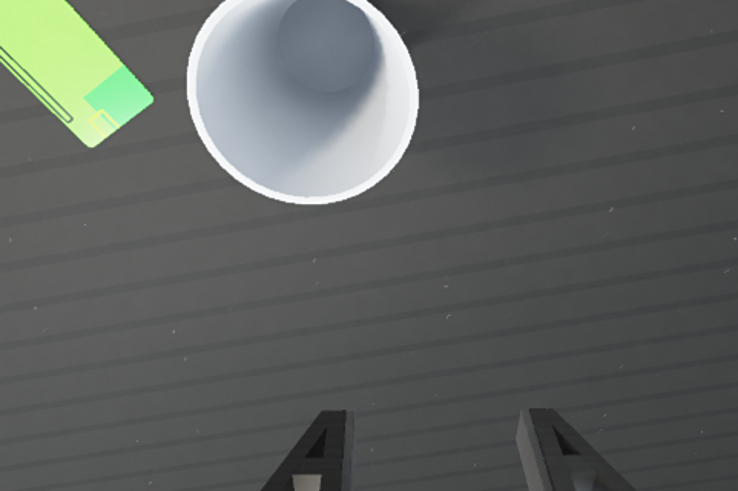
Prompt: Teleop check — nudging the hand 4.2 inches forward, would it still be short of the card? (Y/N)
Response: Y.

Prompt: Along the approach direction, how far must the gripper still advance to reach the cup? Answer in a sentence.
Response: The cup lies ahead of the gripper tips, along the gripper axis, by 8.9 inches.

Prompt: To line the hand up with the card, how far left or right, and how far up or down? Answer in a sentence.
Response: The alignment correction needed for the card in the gripper's frame is 7.4 inches left and 0.8 inches up.

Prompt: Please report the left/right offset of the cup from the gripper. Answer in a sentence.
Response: For the fingers to line up with the cup, the hand should shift 2.2 inches left.

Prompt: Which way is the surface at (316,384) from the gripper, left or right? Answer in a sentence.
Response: To grasp the surface at (316,384), the jaws have to slide left.

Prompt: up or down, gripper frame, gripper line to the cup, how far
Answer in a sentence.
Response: Seen from the wrist camera, the cup sits off the gripper axis vertically, at 0.2 inches up.

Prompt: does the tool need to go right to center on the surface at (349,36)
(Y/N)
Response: N.

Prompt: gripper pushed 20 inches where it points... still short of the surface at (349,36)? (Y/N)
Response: N.

